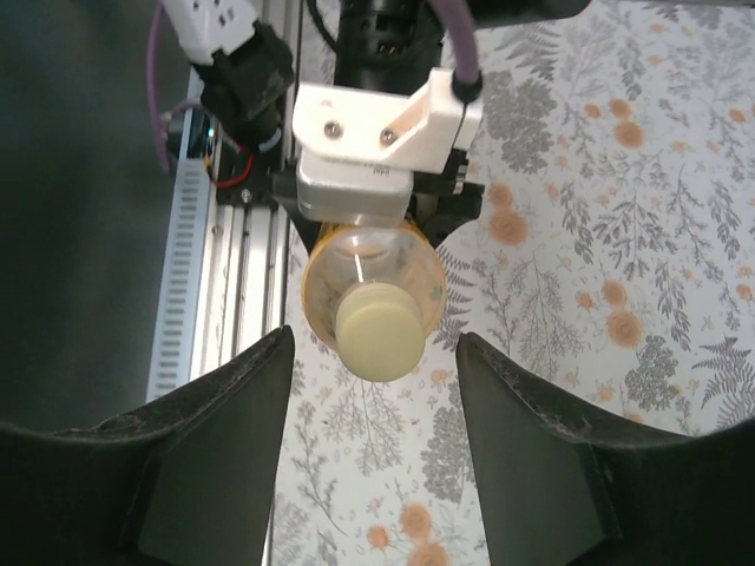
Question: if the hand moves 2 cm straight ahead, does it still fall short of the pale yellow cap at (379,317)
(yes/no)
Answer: no

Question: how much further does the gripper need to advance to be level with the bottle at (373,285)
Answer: Around 1.9 cm to go.

